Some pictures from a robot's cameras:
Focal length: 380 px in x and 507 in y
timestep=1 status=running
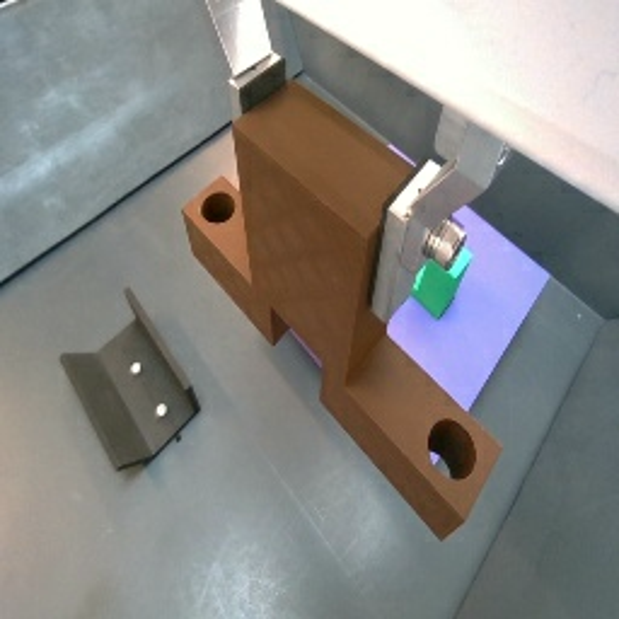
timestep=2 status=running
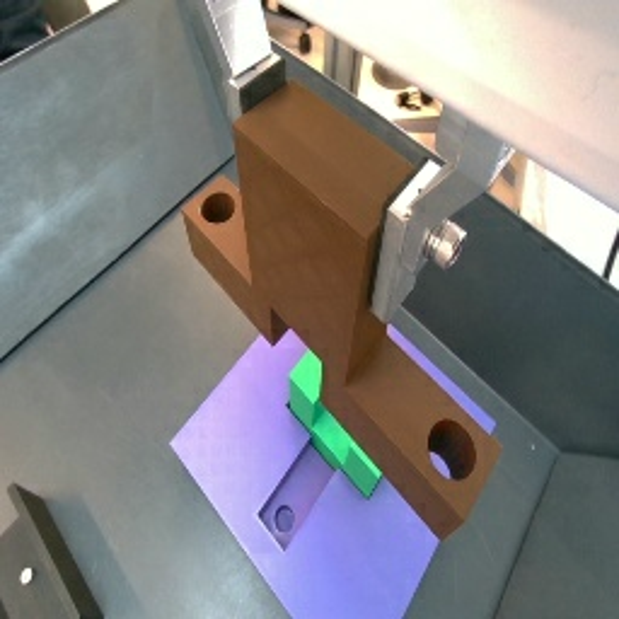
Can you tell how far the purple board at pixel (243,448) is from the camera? around 36.1 cm
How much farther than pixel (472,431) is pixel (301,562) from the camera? around 16.6 cm
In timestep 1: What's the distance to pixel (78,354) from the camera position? around 39.9 cm
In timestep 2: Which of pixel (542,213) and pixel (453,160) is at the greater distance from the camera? pixel (542,213)
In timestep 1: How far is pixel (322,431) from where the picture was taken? around 39.4 cm
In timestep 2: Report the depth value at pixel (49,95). around 45.8 cm
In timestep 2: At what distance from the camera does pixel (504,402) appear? around 44.3 cm
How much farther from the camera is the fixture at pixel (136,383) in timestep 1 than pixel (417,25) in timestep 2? 33.6 cm
